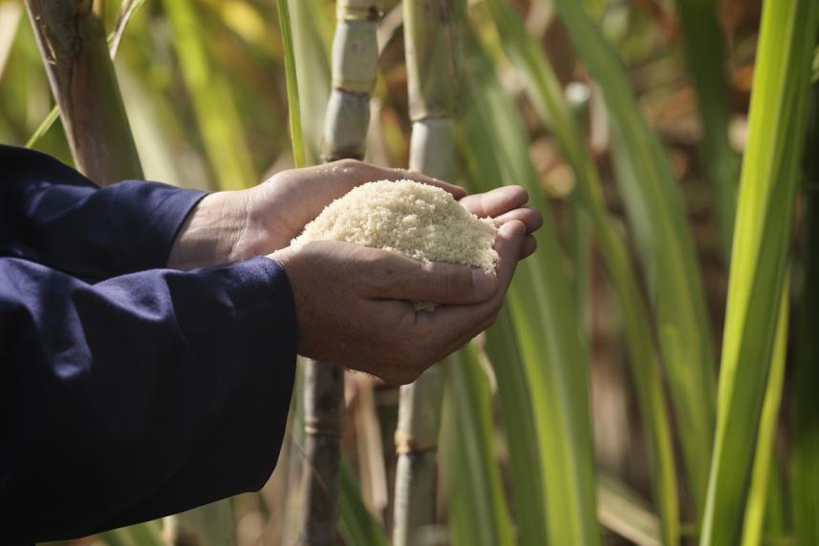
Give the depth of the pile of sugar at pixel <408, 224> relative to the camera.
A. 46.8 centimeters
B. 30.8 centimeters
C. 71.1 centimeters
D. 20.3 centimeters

C

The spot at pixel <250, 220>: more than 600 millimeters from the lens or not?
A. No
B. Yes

B

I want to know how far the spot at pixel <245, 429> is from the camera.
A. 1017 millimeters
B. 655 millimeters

B

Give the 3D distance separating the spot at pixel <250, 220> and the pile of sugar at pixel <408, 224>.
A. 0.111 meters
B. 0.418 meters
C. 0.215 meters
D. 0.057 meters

A

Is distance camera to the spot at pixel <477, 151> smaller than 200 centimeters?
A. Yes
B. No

A

